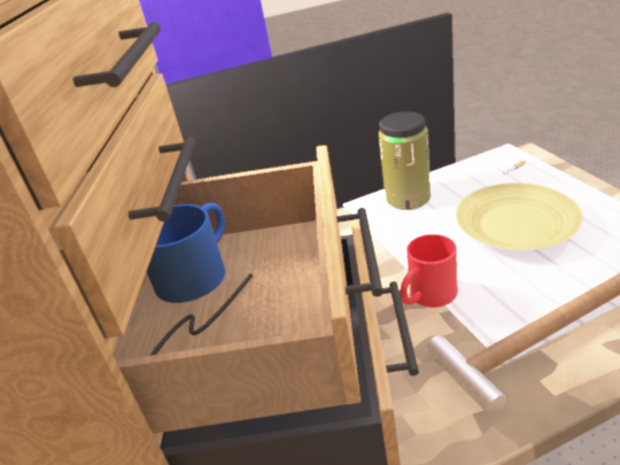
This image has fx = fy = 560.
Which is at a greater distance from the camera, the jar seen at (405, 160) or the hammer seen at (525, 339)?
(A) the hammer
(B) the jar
(B) the jar
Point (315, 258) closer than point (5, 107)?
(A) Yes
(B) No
(B) No
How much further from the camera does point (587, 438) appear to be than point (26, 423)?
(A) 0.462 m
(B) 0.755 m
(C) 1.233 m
(B) 0.755 m
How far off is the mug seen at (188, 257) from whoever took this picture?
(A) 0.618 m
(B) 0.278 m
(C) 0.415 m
(A) 0.618 m
